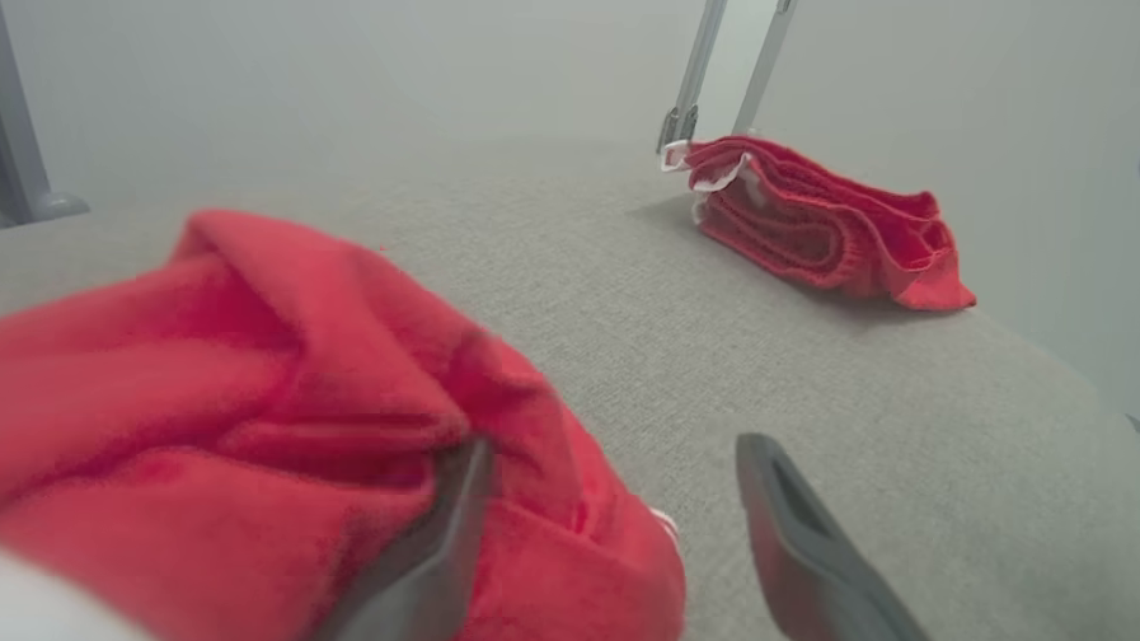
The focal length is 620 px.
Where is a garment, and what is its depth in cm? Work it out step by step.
Location: (841, 234)
Edges: (803, 281), (837, 176)
Apparent span = sqrt((837 - 803)**2 + (281 - 176)**2) = 110 px
True span ~ 5.6 cm
Distance = focal length * true span / apparent span = 620 * 5.6 / 110 = 31.6 cm
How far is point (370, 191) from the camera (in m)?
0.319
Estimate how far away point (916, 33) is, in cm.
92.5
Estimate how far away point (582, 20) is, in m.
0.842
